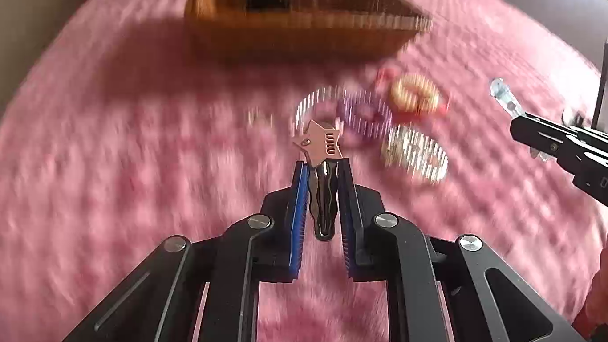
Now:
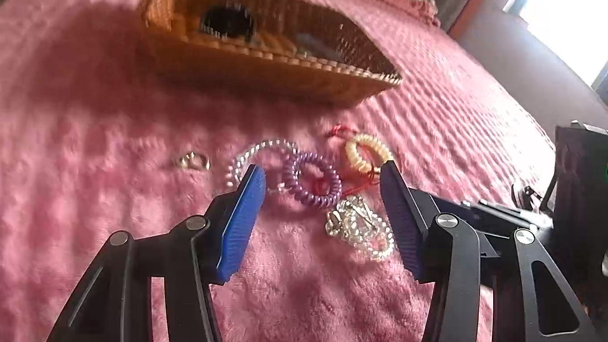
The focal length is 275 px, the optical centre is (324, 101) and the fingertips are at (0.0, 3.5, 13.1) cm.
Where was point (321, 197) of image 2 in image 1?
[373, 133]
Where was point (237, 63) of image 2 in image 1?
[282, 37]
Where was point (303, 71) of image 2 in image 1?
[343, 33]
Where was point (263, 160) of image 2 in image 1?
[319, 109]
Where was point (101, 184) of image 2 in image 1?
[179, 148]
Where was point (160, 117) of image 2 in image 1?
[222, 90]
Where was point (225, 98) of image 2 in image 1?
[277, 66]
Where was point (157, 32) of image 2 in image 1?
[207, 23]
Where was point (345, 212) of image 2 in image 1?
[396, 144]
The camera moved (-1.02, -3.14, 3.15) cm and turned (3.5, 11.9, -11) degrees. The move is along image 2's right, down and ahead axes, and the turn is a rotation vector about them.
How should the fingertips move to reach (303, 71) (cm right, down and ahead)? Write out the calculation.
Same point in image 1: (343, 33)
Lens distortion: too large to triangulate
Depth by eye ≈ 24.1 cm
Right of the camera = (x - centre x) * depth / focal length = (303 - 324) * 24.1 / 275 = -1.8 cm
Down from the camera = (y - centre y) * depth / focal length = (71 - 101) * 24.1 / 275 = -2.6 cm
Offset = (right, down, depth) - fingertips = (-1.8, -2.6, 24.1) - (0.0, 3.5, 13.1) = (-1.8, -6.1, 11.0) cm
Is that point where the fingertips would close? no
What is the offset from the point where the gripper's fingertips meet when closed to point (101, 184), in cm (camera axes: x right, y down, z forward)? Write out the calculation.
Same point in image 1: (179, 148)
Lens distortion: too large to triangulate
Depth by eye ≈ 12.4 cm
Right of the camera ≈ -14.0 cm
Down from the camera ≈ 5.2 cm
Offset = (right, down, depth) - fingertips = (-14.0, 5.2, 12.4) - (0.0, 3.5, 13.1) = (-14.0, 1.7, -0.7) cm
Is that point where the fingertips would close? no
